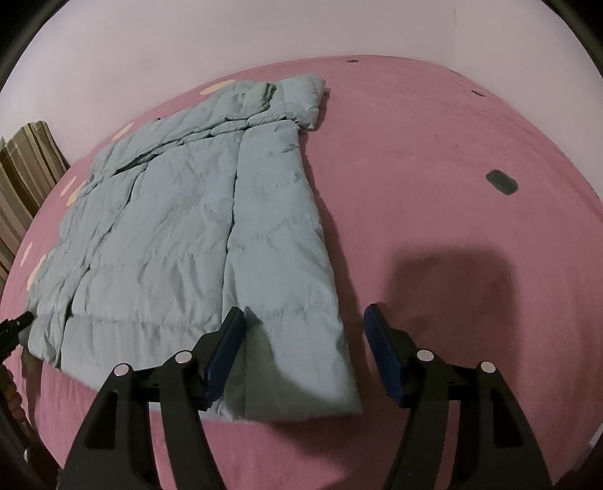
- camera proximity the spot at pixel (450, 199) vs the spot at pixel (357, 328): spot at pixel (357, 328)
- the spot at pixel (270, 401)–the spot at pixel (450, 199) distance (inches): 7.3
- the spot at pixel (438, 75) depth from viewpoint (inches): 15.4
